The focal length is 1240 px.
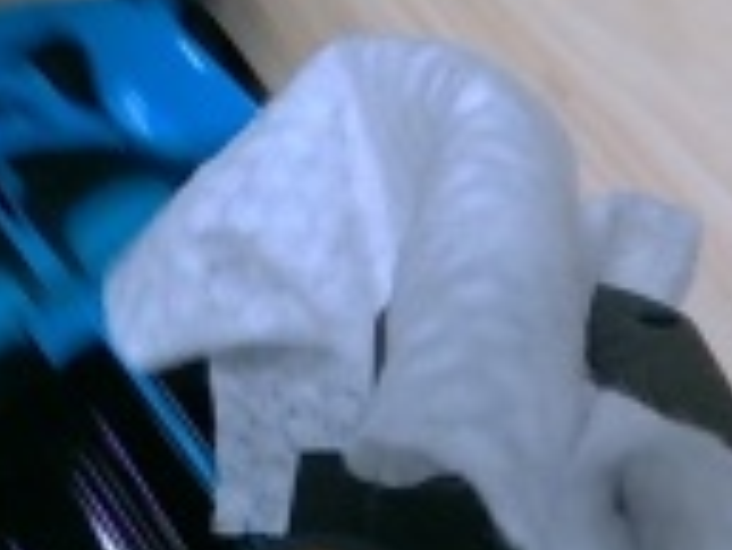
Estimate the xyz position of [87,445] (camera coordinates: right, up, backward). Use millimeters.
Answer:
(-27, -16, -119)

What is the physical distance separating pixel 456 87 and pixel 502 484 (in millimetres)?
30

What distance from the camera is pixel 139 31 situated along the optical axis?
0.149 metres

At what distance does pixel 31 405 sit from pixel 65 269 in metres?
0.016

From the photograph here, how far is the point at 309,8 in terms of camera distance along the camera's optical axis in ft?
0.591

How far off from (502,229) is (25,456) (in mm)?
63

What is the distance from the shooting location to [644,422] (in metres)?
0.078

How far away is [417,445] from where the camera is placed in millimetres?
74

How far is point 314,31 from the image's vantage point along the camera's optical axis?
0.178m

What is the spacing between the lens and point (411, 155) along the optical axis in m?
0.088

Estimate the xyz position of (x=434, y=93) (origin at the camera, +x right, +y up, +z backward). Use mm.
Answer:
(5, 13, -88)

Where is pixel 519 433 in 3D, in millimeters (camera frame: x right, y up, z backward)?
(9, -10, -74)

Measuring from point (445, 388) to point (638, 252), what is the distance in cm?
2.7

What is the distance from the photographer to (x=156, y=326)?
0.306ft

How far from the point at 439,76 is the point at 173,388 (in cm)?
4.7

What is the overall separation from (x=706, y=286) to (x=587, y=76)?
36 mm

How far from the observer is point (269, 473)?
0.311 ft

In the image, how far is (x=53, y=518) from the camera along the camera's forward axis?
12.0 cm
